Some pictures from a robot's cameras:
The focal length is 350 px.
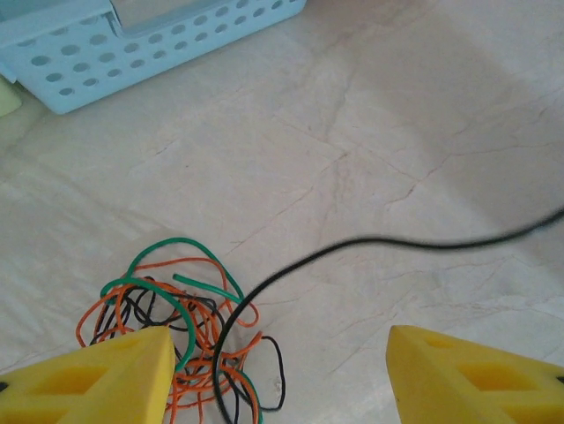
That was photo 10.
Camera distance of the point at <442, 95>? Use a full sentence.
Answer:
The camera sees the point at <442, 95> at a depth of 268 millimeters.
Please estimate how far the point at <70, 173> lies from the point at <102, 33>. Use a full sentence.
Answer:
The actual distance between the point at <70, 173> and the point at <102, 33> is close to 89 millimeters.
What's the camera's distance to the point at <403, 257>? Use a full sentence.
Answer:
Along the camera's viewing axis, the point at <403, 257> is 237 millimeters out.
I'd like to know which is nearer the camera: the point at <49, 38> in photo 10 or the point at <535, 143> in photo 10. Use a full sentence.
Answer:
Between the point at <49, 38> in photo 10 and the point at <535, 143> in photo 10, the lens is nearest to the point at <49, 38> in photo 10.
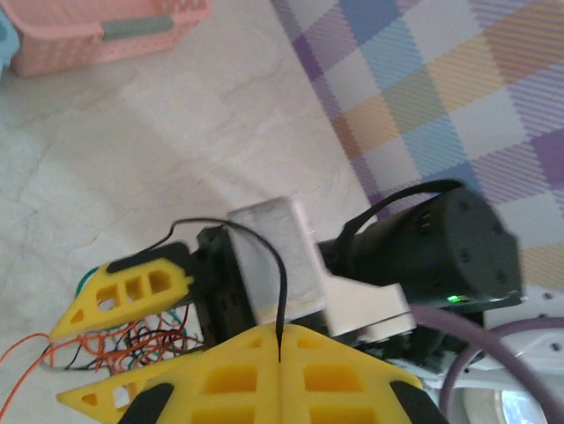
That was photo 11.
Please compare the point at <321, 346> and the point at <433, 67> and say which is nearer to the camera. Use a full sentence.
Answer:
Looking at the point at <321, 346> and the point at <433, 67>, what sits nearer the lens is the point at <321, 346>.
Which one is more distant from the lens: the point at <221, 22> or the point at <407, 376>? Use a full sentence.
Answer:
From the camera's viewpoint, the farther of the point at <221, 22> and the point at <407, 376> is the point at <221, 22>.
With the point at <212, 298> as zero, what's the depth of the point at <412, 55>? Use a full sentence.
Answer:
With the point at <212, 298> set to zero depth, the point at <412, 55> sits at 385 millimeters.
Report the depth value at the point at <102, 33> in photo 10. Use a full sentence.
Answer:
The camera's distance to the point at <102, 33> in photo 10 comes out to 174 millimeters.
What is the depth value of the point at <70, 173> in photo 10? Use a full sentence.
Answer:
The camera is separated from the point at <70, 173> in photo 10 by 216 millimeters.
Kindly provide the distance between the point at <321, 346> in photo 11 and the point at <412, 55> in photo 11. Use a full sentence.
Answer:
The direct distance between the point at <321, 346> in photo 11 and the point at <412, 55> in photo 11 works out to 608 millimeters.
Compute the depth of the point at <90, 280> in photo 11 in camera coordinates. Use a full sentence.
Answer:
The photo places the point at <90, 280> in photo 11 at a depth of 157 millimeters.
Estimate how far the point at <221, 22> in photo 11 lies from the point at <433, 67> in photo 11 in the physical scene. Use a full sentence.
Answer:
The actual distance between the point at <433, 67> in photo 11 and the point at <221, 22> in photo 11 is close to 342 millimeters.
